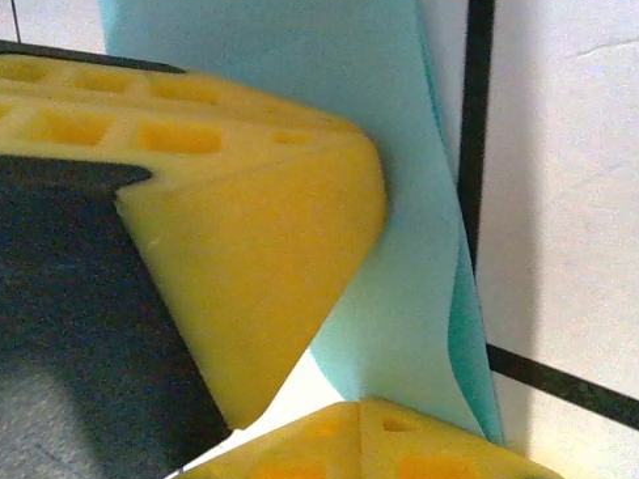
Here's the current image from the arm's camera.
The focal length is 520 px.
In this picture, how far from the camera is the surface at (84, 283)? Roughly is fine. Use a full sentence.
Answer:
The z-distance from the camera to the surface at (84, 283) is 0.05 m.
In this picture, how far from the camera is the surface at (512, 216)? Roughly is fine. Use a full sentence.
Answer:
The distance from the camera to the surface at (512, 216) comes out to 0.07 m.
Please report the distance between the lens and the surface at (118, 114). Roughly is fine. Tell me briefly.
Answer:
The depth of the surface at (118, 114) is 0.07 m.
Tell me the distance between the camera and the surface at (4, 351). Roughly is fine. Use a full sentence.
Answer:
The distance from the camera to the surface at (4, 351) comes out to 0.05 m.
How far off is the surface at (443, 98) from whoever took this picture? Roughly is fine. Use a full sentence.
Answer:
The distance from the camera to the surface at (443, 98) is 0.07 m.
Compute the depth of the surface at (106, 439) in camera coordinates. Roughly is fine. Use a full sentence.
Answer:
In this image, the depth of the surface at (106, 439) is roughly 0.06 m.
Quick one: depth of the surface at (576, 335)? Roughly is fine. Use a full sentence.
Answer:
The distance between the lens and the surface at (576, 335) is 0.06 m.
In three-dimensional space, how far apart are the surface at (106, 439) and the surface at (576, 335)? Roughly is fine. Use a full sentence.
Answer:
As the crow flies, the surface at (106, 439) to the surface at (576, 335) is 0.06 m.
